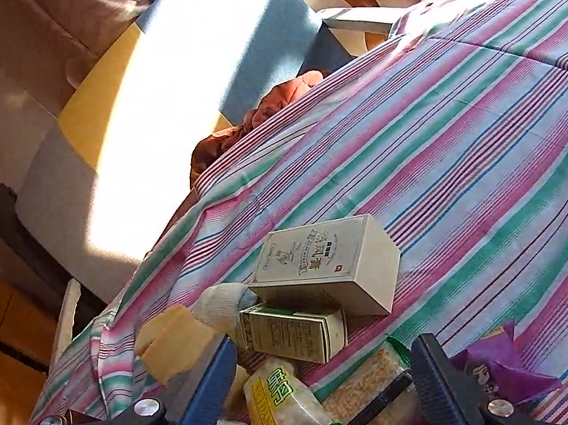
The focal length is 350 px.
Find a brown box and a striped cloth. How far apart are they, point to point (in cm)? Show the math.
Brown box: pixel (344, 262), depth ≈ 21.6 cm
Striped cloth: pixel (563, 156), depth ≈ 20.9 cm
Difference across the image ≈ 18.5 cm
Depth difference = 21.6 - 20.9 = 0.7 cm
Straight-line distance = √(difference across the image² + depth difference²) = √(18.5² + 0.7²) = 18.5 cm
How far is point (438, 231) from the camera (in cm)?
24.8
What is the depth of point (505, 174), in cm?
23.6
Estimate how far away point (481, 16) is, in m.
0.373
